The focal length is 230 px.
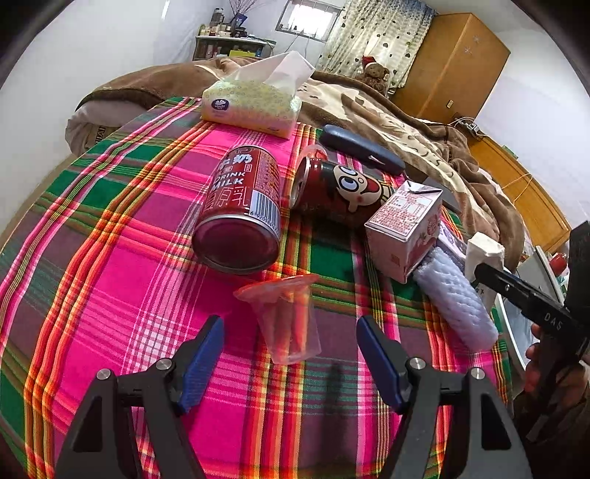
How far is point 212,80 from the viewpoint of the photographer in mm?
433

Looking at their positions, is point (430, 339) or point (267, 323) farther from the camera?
point (430, 339)

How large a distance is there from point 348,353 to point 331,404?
0.119 feet

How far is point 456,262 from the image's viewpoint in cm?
18.6

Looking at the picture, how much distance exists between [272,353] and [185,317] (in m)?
0.054

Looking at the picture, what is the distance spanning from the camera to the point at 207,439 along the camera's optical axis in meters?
0.082

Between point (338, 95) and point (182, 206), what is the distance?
109.8 cm

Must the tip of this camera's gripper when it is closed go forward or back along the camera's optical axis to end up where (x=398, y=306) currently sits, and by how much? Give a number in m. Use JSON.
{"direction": "forward", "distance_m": 0.043}

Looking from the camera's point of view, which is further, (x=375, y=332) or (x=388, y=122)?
(x=388, y=122)

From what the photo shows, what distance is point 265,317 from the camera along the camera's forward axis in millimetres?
132

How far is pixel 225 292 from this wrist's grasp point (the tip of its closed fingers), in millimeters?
44

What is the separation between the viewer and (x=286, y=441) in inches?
3.66

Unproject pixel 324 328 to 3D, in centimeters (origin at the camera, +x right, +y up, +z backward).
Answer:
(2.1, -4.5, -14.2)

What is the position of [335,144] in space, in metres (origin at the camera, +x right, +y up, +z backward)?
(0.066, 0.176, -0.315)

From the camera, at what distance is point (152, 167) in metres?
0.181

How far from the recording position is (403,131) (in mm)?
801

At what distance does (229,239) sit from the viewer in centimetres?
11.9

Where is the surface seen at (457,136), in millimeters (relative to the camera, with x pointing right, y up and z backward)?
(1204, 889, -1146)

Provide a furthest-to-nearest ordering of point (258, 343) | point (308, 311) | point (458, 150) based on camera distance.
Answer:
point (458, 150), point (308, 311), point (258, 343)

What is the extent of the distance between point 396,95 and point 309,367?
2.809m

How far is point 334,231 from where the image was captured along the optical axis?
20.1 centimetres

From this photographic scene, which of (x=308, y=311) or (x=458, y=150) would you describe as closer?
(x=308, y=311)

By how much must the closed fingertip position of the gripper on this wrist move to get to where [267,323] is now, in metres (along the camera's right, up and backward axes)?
(-0.015, -0.004, 0.000)

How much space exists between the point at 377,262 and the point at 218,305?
0.126 meters

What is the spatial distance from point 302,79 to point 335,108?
576mm

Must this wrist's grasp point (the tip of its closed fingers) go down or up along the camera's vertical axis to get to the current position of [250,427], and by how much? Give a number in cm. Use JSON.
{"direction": "down", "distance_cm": 5.3}

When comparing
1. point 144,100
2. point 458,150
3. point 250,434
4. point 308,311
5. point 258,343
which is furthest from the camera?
point 458,150
